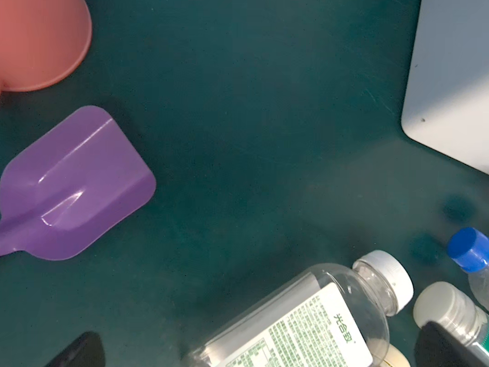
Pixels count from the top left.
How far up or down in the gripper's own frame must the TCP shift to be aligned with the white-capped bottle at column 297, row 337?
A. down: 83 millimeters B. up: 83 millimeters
A
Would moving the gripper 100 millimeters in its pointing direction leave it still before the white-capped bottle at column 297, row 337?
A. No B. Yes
A
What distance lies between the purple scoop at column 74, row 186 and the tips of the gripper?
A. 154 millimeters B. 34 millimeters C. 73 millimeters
A
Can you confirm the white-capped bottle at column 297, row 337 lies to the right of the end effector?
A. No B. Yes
B
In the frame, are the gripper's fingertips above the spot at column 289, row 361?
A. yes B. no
A
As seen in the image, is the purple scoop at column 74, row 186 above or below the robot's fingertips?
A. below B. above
B
